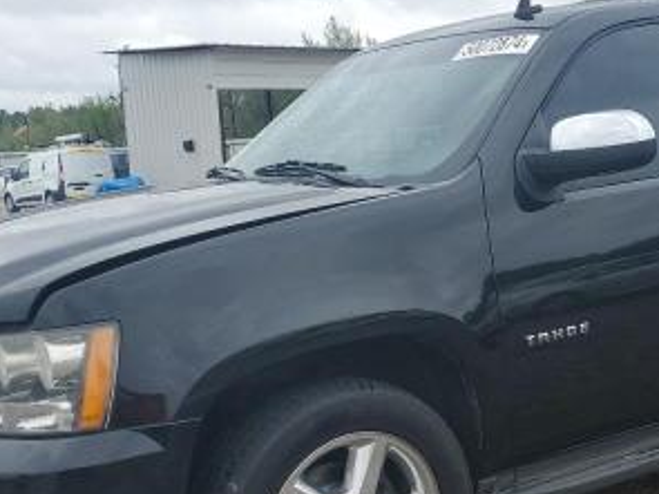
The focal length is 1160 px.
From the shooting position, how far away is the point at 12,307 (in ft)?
9.42

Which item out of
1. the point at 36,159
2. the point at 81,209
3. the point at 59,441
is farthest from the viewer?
the point at 36,159

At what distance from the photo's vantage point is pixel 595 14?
3.86 m

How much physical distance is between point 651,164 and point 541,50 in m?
0.51

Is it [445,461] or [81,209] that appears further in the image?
[81,209]

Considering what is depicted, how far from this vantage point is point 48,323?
2.84 metres

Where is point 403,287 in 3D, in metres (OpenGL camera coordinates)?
(0.20, -0.11, -3.14)

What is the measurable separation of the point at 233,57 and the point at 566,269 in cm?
2691

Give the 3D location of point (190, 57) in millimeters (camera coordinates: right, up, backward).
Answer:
(-3383, 4676, -29770)

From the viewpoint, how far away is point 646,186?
12.0 ft

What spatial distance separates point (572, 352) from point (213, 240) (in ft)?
3.80

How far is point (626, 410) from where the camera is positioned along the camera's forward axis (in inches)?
142

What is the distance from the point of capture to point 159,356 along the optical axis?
2831mm

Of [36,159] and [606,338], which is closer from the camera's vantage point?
[606,338]

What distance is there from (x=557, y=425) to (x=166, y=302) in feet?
4.31

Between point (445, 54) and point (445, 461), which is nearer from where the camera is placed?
point (445, 461)

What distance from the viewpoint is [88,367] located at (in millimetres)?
2804

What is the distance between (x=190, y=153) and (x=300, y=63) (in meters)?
3.85

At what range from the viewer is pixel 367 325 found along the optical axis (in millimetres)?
3074

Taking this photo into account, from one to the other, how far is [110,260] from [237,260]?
309 millimetres

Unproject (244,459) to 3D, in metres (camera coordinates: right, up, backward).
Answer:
(-0.21, -0.53, -2.91)

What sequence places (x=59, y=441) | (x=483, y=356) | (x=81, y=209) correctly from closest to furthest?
(x=59, y=441)
(x=483, y=356)
(x=81, y=209)

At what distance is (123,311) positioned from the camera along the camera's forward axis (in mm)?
2845
